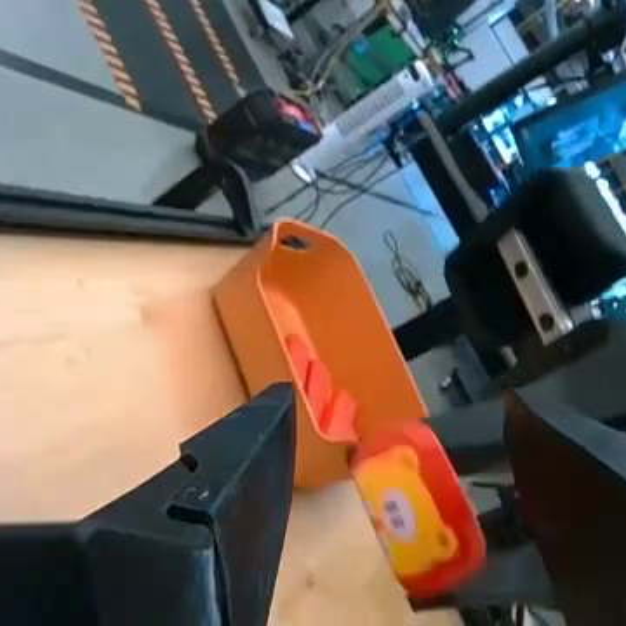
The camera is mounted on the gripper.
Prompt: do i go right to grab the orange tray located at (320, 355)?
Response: No.

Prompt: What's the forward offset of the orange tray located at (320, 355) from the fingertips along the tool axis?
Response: 386 mm from the fingertips.

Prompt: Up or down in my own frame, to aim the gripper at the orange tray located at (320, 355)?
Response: Move down.

